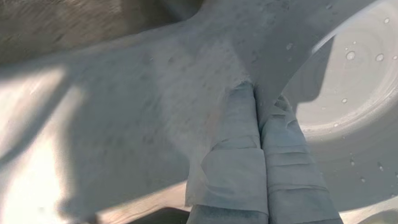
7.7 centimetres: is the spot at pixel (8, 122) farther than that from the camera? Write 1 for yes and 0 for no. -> 1
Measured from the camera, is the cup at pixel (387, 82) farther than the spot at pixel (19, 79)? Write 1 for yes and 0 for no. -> 1
